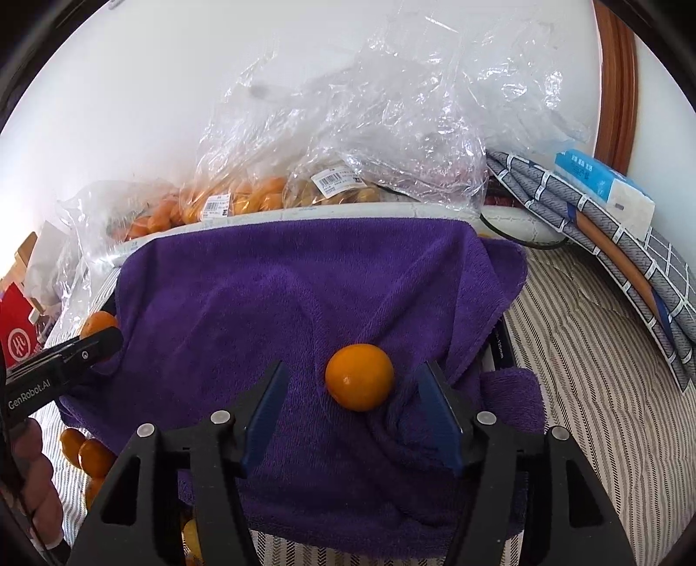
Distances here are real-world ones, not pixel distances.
**Question:** I'm wondering how far pixel [437, 409] is from pixel [352, 294].
**Answer:** 112mm

**Question:** Quick one: depth of pixel [492, 84]?
**Answer:** 136mm

**Question:** What's the straight distance from pixel [177, 381] over to pixel [315, 456]?
**Answer:** 112mm

**Question:** Pixel [352, 294] or pixel [338, 166]: which one is farther away from the camera?
**Answer:** Pixel [338, 166]

**Question:** So which is further, pixel [437, 409] or pixel [315, 456]?
**Answer:** Pixel [315, 456]

**Question:** Camera-to-pixel [231, 207] range?
**Answer:** 282mm

